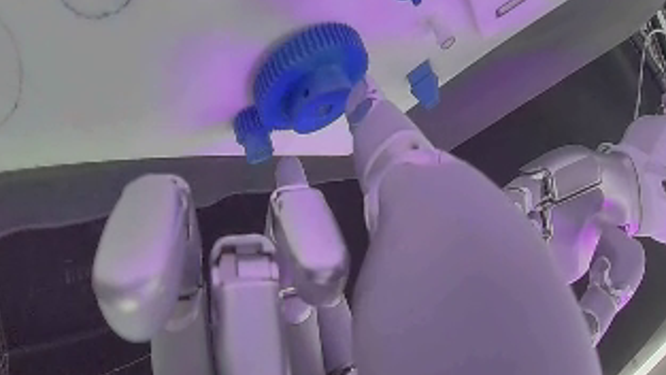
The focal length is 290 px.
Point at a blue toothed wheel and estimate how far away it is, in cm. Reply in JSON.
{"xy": [307, 84], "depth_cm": 12.5}
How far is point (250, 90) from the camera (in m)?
0.135
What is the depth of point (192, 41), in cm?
8.9
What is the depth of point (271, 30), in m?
0.108
